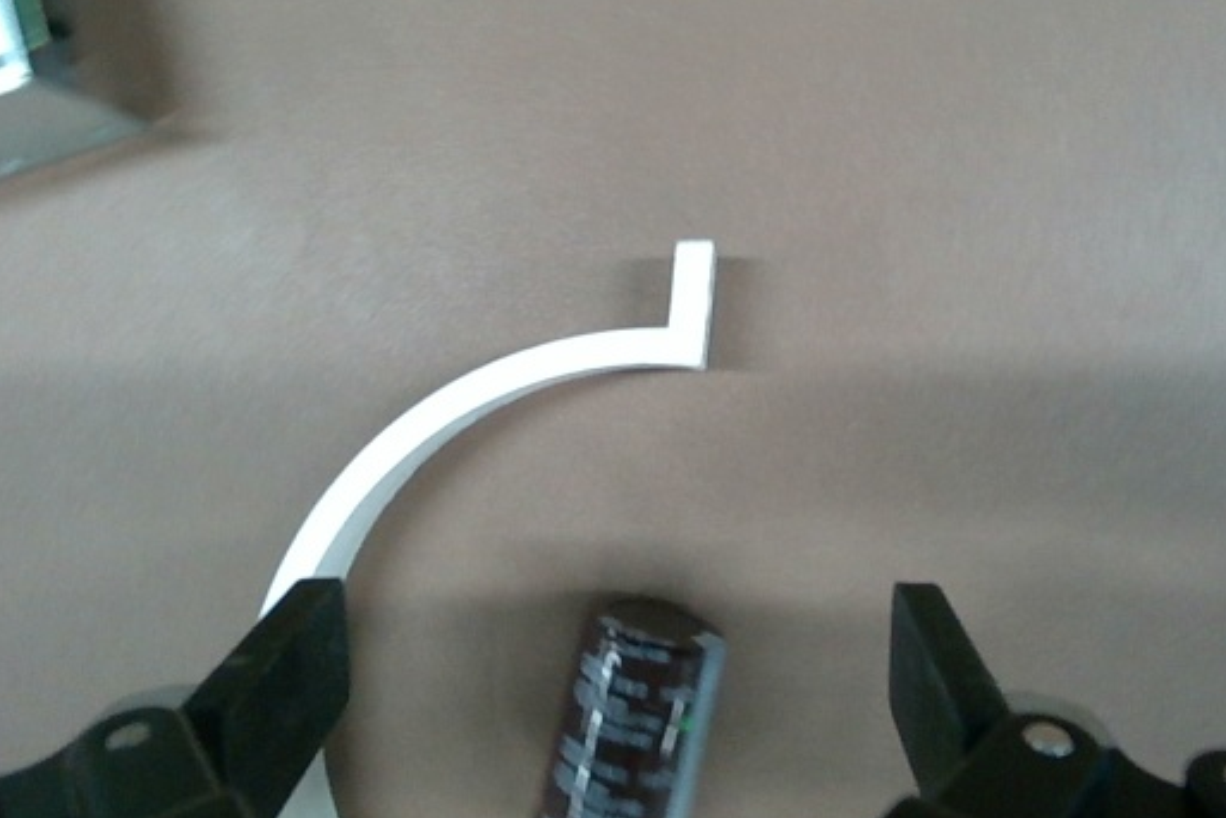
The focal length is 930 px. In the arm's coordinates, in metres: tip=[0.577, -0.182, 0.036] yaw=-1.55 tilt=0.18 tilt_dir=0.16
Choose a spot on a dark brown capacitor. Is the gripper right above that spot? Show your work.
Dark brown capacitor: pixel (627, 716)
Going straight down, the gripper lands at: (630, 597)
Offset right in the image ≈ 0.001 m
Offset up in the image ≈ -0.019 m
Image right, in the arm's axes = (cos(yaw), sin(yaw)) = (cos(-1.55), sin(-1.55)) = (0.021, -1.000)
Image up, in the arm's axes = (-sin(yaw), cos(yaw)) = (1.000, 0.021)
Move = offset right × image right + offset up × image up = 0.001 × (0.021, -1.000) + (-0.019) × (1.000, 0.021) = (-0.019, -0.001) m
New position = tip + move = (0.577, -0.182) + (-0.019, -0.001) = (0.558, -0.183) m
Distance to move = √((-0.019)² + (-0.001)²) = 0.019 m
Lined up (within 0.02 m)? 0.019 < 0.02, so yes
